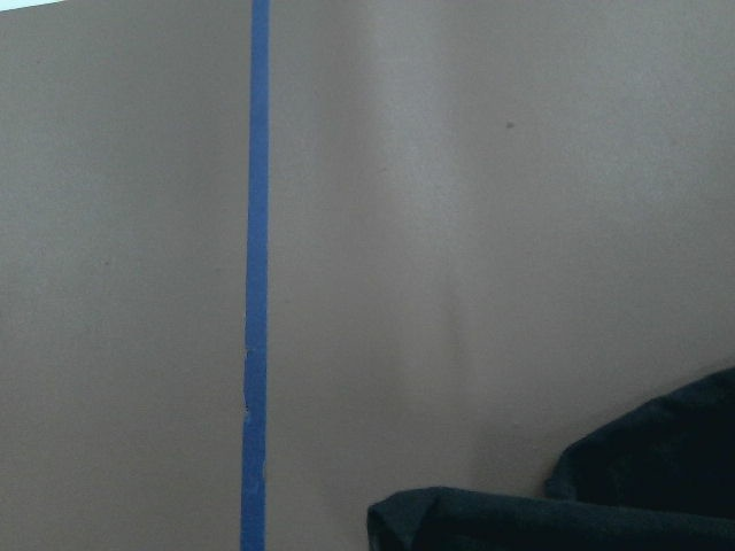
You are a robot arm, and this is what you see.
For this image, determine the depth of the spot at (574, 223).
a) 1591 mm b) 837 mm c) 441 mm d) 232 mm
d)
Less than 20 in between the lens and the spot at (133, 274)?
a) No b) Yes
b)
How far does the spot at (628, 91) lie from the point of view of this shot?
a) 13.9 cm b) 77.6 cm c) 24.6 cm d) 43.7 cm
c)
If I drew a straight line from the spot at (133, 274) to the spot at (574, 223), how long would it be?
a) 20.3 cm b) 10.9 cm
a)
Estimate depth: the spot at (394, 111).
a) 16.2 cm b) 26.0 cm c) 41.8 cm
b)
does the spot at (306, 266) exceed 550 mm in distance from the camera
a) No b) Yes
a)
